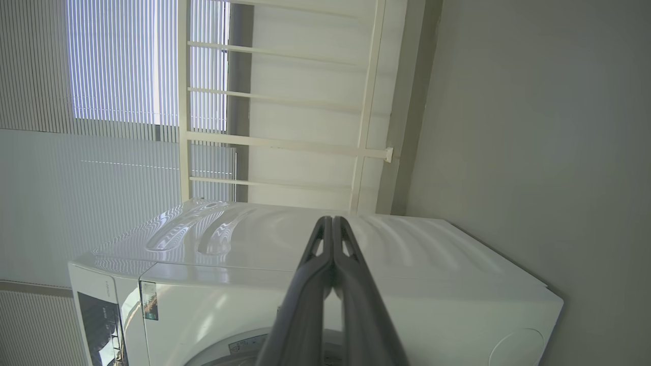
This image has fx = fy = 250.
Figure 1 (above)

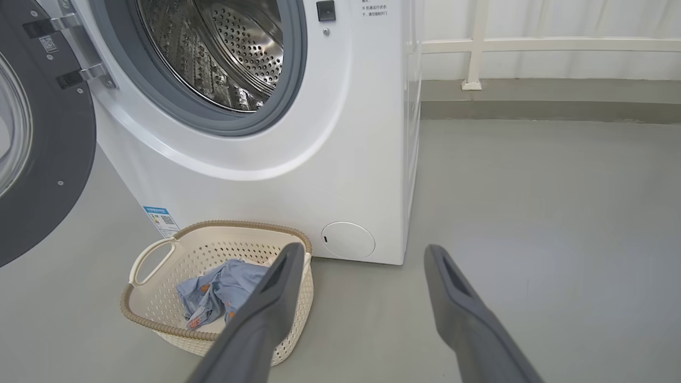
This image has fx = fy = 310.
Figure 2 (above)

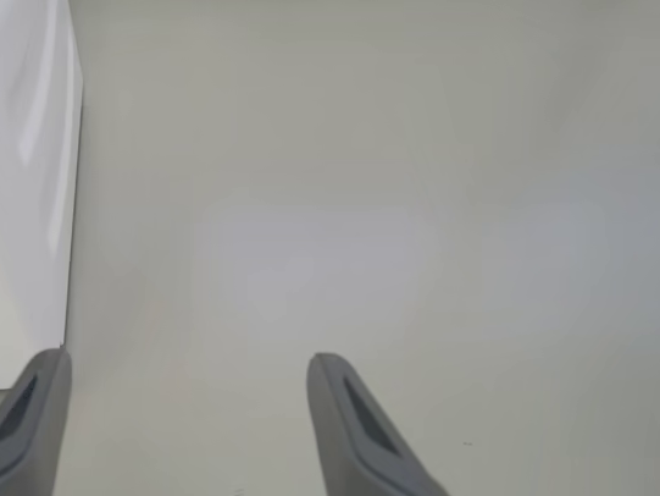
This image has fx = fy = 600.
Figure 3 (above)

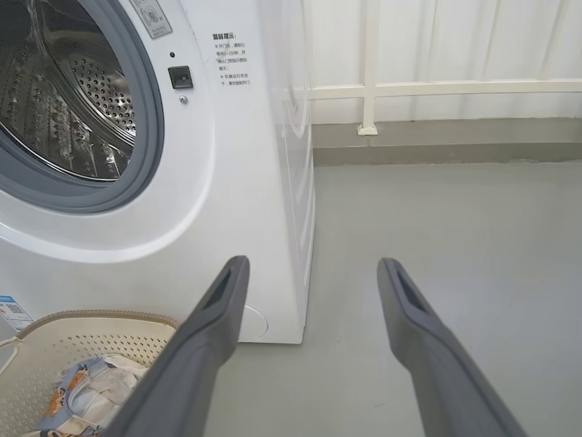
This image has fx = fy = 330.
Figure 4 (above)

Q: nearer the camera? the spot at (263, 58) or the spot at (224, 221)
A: In the depth comparison of the spot at (263, 58) and the spot at (224, 221), the closer one is the spot at (263, 58).
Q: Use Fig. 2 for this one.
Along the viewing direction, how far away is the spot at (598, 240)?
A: Measured from the camera, the spot at (598, 240) is 59 cm away.
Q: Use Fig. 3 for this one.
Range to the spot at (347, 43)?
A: From the look of it, the spot at (347, 43) is 81 cm from the camera.
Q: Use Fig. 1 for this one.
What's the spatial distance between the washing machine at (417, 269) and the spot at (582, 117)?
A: Measured in 3D, the distance from the washing machine at (417, 269) to the spot at (582, 117) is 38 cm.
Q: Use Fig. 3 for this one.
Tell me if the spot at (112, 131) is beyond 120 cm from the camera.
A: no
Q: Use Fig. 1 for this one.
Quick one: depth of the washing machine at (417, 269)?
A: From where the picture was taken, the washing machine at (417, 269) is about 45 cm away.
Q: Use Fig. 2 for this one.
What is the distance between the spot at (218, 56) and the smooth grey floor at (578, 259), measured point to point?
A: The estimated distance from the smooth grey floor at (578, 259) to the spot at (218, 56) is 78 cm.
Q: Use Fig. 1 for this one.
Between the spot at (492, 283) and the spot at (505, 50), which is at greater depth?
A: Of the spot at (492, 283) and the spot at (505, 50), the one with the larger depth is the spot at (505, 50).
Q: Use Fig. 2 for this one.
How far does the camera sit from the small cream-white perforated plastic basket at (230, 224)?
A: Seen from the camera, the small cream-white perforated plastic basket at (230, 224) lies at a depth of 58 cm.
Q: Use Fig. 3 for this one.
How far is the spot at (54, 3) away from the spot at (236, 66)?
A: Measured in 3D, the distance from the spot at (54, 3) to the spot at (236, 66) is 28 cm.
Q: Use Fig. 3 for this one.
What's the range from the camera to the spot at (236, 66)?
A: The camera is separated from the spot at (236, 66) by 75 cm.
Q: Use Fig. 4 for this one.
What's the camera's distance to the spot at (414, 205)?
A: From the lens, the spot at (414, 205) is about 91 cm away.
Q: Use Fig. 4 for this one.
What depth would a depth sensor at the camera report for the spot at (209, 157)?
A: The spot at (209, 157) sits 37 cm from the camera.
